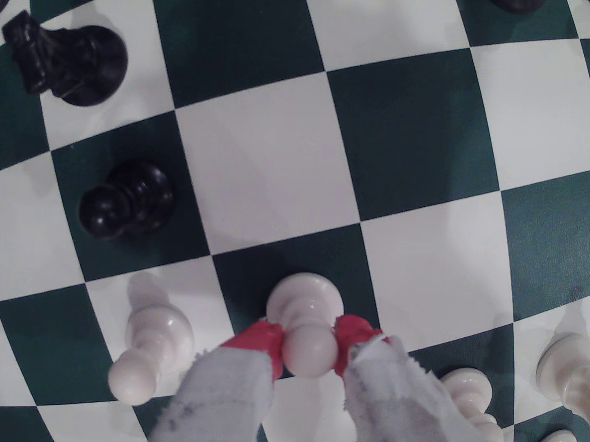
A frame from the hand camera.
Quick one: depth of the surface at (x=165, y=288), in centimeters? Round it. Roughly 13 cm.
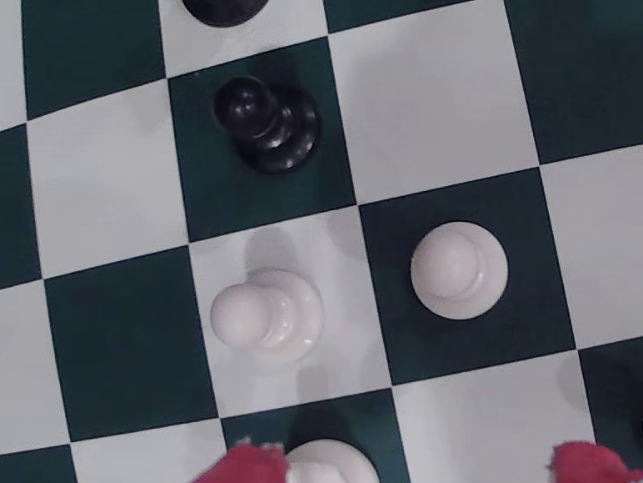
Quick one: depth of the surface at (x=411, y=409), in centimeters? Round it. Roughly 20 cm.
